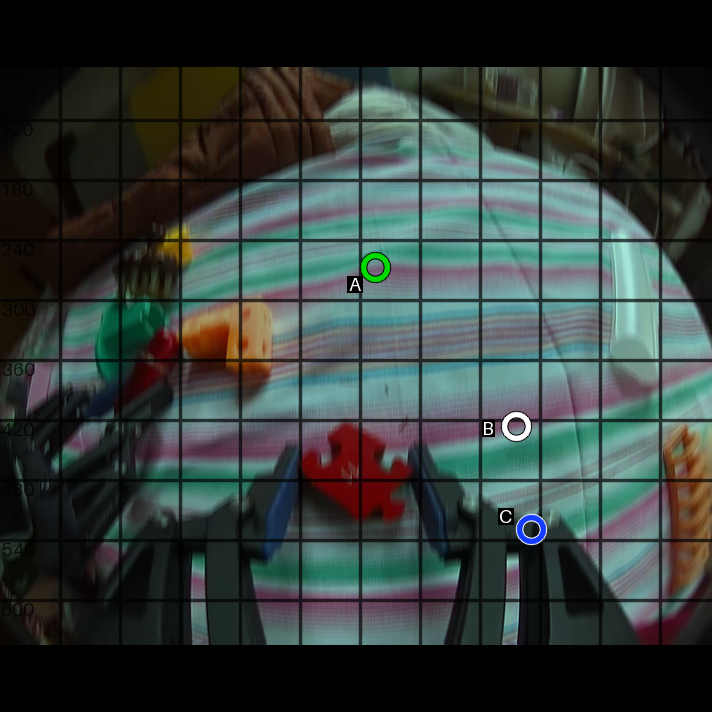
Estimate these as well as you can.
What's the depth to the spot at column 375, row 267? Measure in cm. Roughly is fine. That's 17 centimeters.
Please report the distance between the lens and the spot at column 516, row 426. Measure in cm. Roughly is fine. It's roughly 12 centimeters from the lens.
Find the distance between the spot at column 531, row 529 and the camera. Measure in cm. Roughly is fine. I'd say 6 centimeters.
